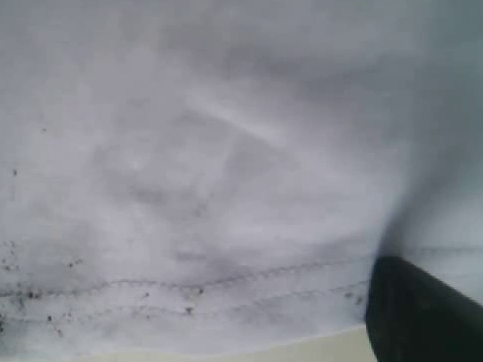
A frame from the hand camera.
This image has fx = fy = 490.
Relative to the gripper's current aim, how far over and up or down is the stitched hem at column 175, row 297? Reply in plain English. The gripper is lined up with the stitched hem at column 175, row 297 once it moves 0.0 in left and 0.2 in down.
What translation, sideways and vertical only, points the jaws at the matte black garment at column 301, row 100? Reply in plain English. This image doesn't seem to have a matte black garment in it.
